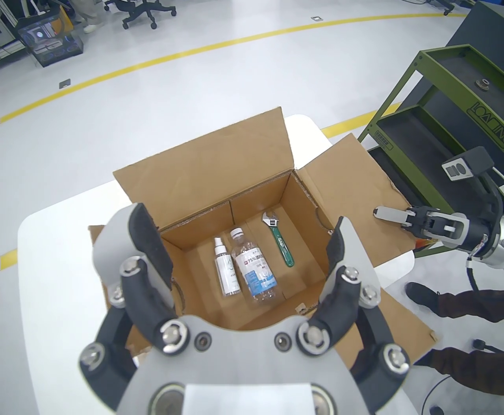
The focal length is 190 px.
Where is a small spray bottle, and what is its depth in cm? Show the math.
Pixel: (224, 268)
Opposite edges: (216, 237), (232, 294)
Size in pixels = sqrt((232 - 216)^2 + (294 - 237)^2) = 59 px
Physical size: about 12.9 cm
Depth = focal length * physical size / size in pixels = 190 * 12.9 / 59 = 41.5 cm
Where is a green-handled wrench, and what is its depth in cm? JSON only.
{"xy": [279, 237], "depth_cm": 44.4}
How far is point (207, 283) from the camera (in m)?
0.419
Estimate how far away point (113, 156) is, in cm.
131.3
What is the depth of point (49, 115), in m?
1.451
